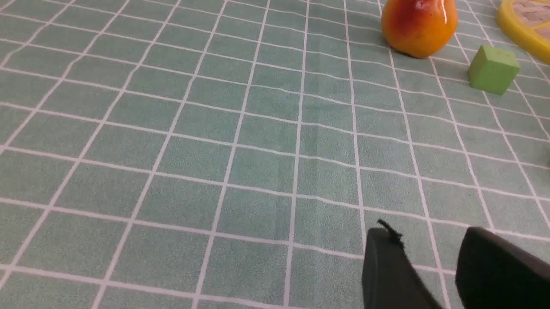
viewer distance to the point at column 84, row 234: 22.8 cm
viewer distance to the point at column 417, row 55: 43.8 cm
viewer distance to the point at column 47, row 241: 22.1 cm
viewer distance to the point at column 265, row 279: 22.8 cm
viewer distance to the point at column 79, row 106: 30.1 cm
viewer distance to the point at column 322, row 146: 31.9 cm
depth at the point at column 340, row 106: 36.3 cm
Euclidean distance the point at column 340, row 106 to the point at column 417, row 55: 14.1 cm
